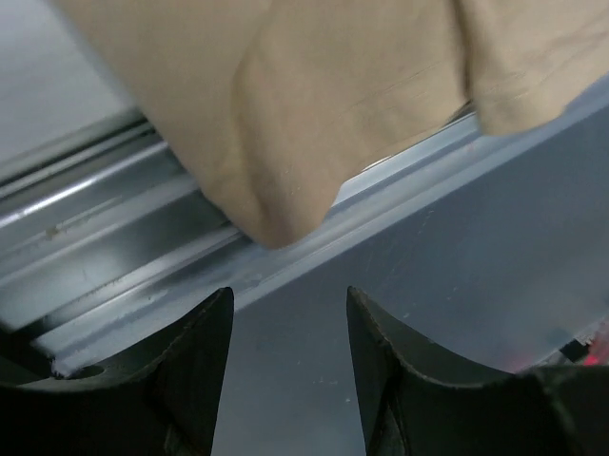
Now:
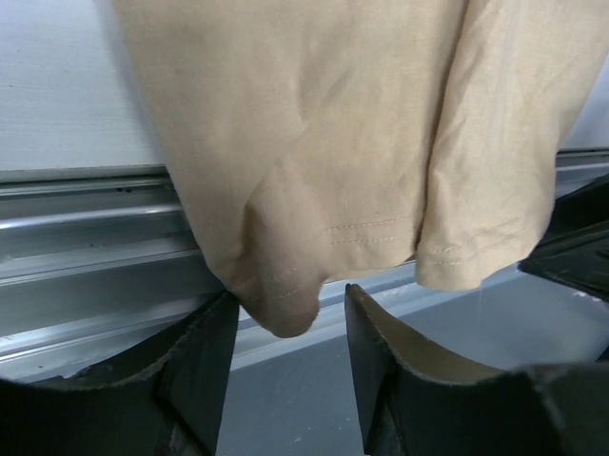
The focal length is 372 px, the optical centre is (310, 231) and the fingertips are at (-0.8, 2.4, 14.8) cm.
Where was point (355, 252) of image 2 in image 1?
[390, 122]
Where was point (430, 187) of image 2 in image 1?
[463, 11]
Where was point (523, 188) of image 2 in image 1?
out of view
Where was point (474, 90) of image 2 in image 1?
out of view
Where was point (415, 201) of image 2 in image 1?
[447, 37]
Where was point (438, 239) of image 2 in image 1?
[491, 74]
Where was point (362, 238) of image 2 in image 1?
[393, 105]
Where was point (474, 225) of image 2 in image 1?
[542, 38]
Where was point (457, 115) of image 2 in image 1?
out of view
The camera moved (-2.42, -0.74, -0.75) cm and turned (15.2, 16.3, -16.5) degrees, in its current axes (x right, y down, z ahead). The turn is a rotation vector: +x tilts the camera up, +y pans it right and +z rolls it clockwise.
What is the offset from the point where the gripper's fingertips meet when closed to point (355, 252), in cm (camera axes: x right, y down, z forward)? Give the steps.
In image 1: (390, 122)
Lens distortion: small
With the camera's turn undone = (390, 122) rotated by (-15.2, -16.3, 16.5) degrees = (295, 235)
Disparity in x = 295 - 355 = -60 px
Pixels from centre = 295 - 310 = -15 px
Depth = (focal length * move right - pixels from centre * move ahead) / disparity = (372 * (-2.42) - (-15) * (-0.75)) / (-60) = (-900.24 - 11.25) / (-60) = -911.49 / (-60) = 15.2 cm
Right of the camera = (x - centre x) * depth / focal length = (355 - 310) * 15.2 / 372 = 1.8 cm
Down from the camera = (y - centre y) * depth / focal length = (252 - 231) * 15.2 / 372 = 0.9 cm
From the fingertips = (right, down, depth) - fingertips = (1.8, 0.9, 15.2) - (-0.8, 2.4, 14.8) = (2.6, -1.5, 0.4) cm
Between the fingers? maybe
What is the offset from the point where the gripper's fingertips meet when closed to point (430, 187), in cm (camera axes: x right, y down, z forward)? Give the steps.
In image 1: (463, 11)
Lens distortion: small
With the camera's turn undone = (463, 11) rotated by (-15.2, -16.3, 16.5) degrees = (375, 168)
Disparity in x = 375 - 430 = -55 px
Pixels from centre = 375 - 310 = 65 px
Depth = (focal length * move right - pixels from centre * move ahead) / disparity = (372 * (-2.42) - 65 * (-0.75)) / (-55) = (-900.24 - (-48.75)) / (-55) = -851.49 / (-55) = 15.5 cm
Right of the camera = (x - centre x) * depth / focal length = (430 - 310) * 15.5 / 372 = 5.0 cm
Down from the camera = (y - centre y) * depth / focal length = (187 - 231) * 15.5 / 372 = -1.8 cm
From the fingertips = (right, down, depth) - fingertips = (5.0, -1.8, 15.5) - (-0.8, 2.4, 14.8) = (5.8, -4.2, 0.7) cm
Between the fingers? no
